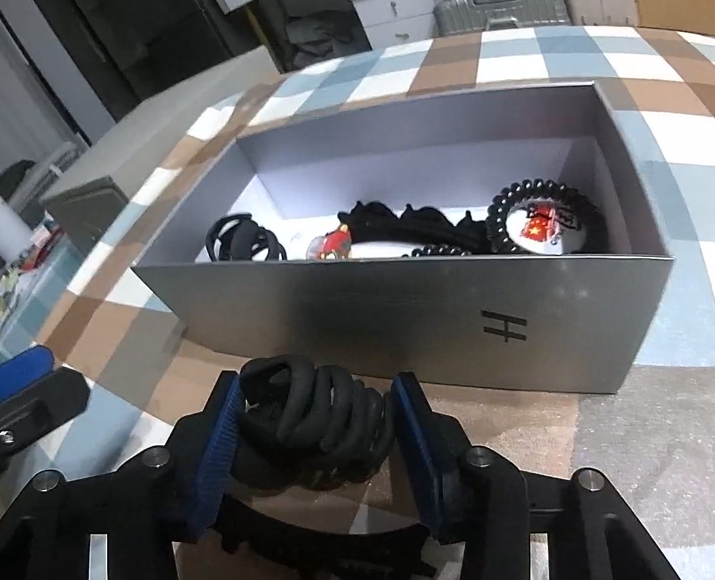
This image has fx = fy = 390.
<question>How far is the surface at x=209, y=480 from where the picture was taken? Use centimetres. Number only.</question>
<answer>7.3</answer>
<question>Who's farther from the camera here, the surface at x=333, y=334 or the surface at x=497, y=315?</question>
<answer>surface at x=333, y=334</answer>
<question>Estimate the camera's range to the surface at x=497, y=460. Use centimetres. Number only.</question>
<answer>7.6</answer>
<question>Does the surface at x=497, y=539 or the surface at x=554, y=280 sit farther from the camera?</question>
<answer>surface at x=554, y=280</answer>
